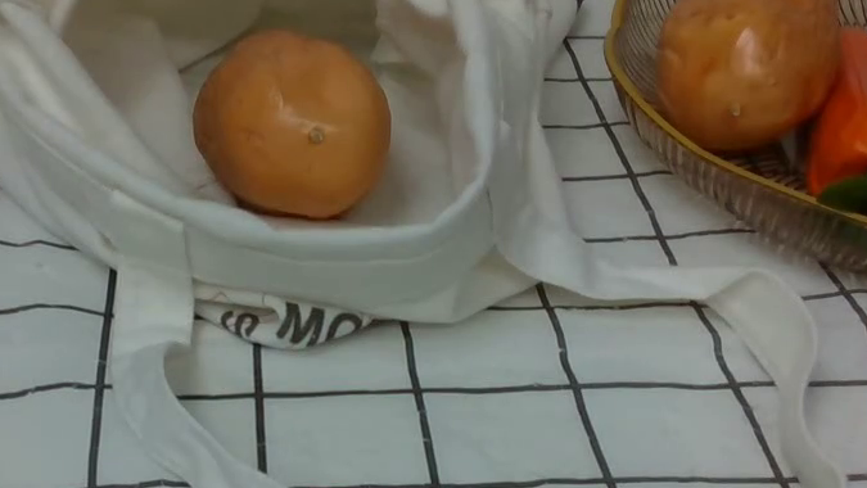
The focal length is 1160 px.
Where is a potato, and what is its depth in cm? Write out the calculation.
Pixel: (292, 122)
Endpoints: (194, 109), (389, 139)
Size in the image = sqrt((389 - 194)^2 + (139 - 109)^2) = 197 px
Actual size: about 6.5 cm
Distance = focal length * actual size / size in the image = 1160 * 6.5 / 197 = 38.3 cm
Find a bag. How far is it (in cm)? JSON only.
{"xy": [332, 245], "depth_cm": 32.7}
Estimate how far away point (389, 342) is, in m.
0.366
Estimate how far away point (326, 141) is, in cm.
36.5
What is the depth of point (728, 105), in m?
0.414
